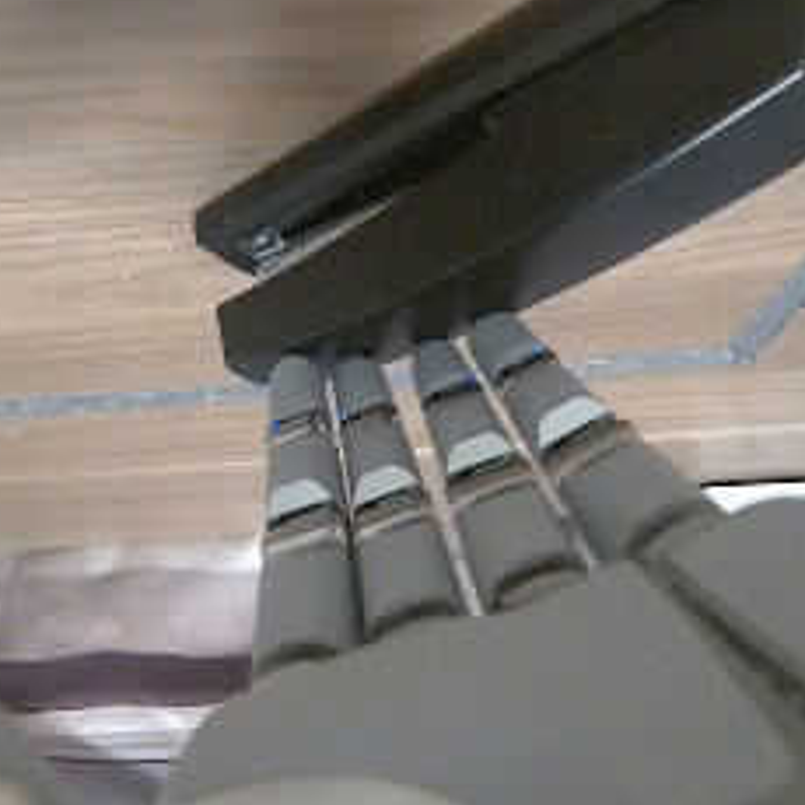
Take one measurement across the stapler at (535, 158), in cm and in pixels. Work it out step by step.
Physical size: about 5.2 cm
Endpoints: (467, 44), (602, 270)
Size in the image = sqrt((602 - 467)^2 + (270 - 44)^2) = 263 px
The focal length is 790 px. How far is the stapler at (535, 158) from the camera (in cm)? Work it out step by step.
Distance = focal length * physical size / size in the image = 790 * 5.2 / 263 = 15.6 cm
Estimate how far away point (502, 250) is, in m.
0.155
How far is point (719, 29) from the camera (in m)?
0.137
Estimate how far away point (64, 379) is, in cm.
31.3
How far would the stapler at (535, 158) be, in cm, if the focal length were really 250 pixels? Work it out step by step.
Distance = focal length * physical size / size in the image = 250 * 5.2 / 263 = 4.9 cm
